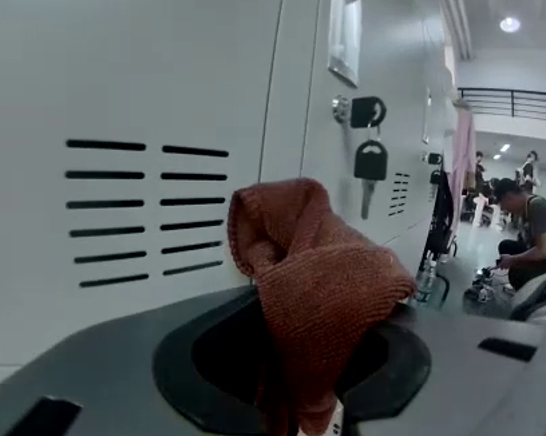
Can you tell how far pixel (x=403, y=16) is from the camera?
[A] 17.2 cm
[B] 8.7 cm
[A] 17.2 cm
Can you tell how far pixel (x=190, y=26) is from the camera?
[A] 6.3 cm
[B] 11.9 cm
[A] 6.3 cm
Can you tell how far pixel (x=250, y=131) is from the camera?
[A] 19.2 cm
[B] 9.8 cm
[B] 9.8 cm
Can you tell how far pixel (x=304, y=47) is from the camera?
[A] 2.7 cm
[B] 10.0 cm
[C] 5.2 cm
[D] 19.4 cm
[B] 10.0 cm
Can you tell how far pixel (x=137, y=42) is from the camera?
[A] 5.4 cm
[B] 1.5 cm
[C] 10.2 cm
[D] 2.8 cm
[A] 5.4 cm
